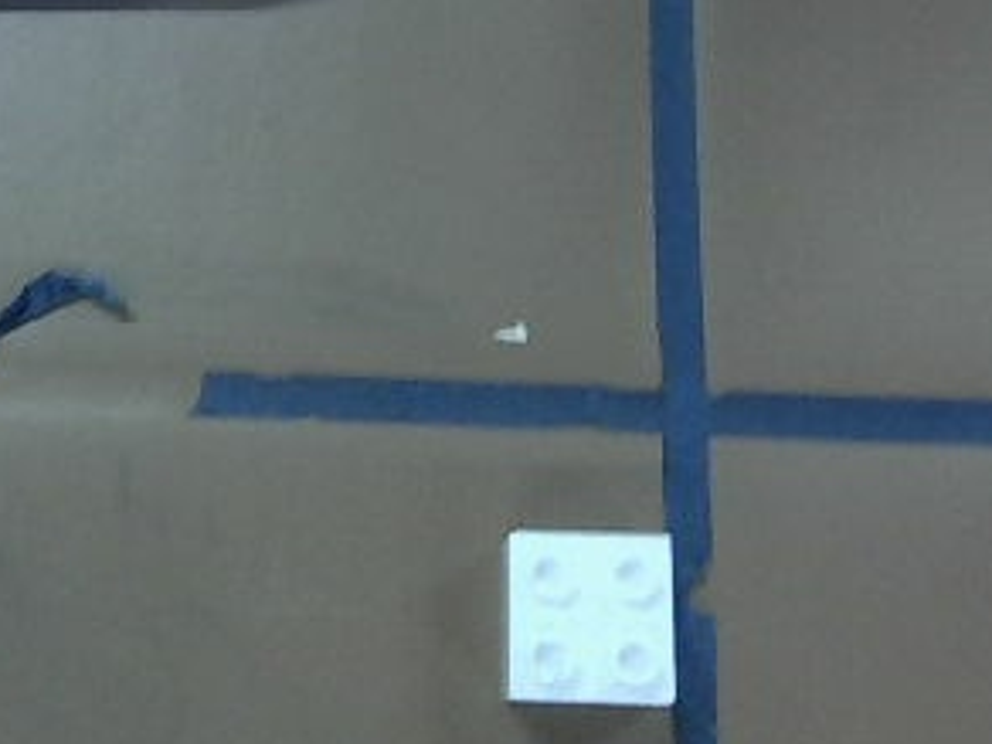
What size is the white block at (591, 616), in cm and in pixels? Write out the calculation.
Physical size ~ 3.2 cm
Edges: (591, 531), (591, 704)
Apparent size = 704 - 531 = 173 px
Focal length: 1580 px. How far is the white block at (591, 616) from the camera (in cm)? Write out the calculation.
Depth = focal length * physical size / apparent size = 1580 * 3.2 / 173 = 29.2 cm
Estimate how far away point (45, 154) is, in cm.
35.5
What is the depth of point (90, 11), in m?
0.363
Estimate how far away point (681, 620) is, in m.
0.322
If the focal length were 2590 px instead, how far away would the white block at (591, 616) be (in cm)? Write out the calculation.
Depth = focal length * physical size / apparent size = 2590 * 3.2 / 173 = 47.9 cm
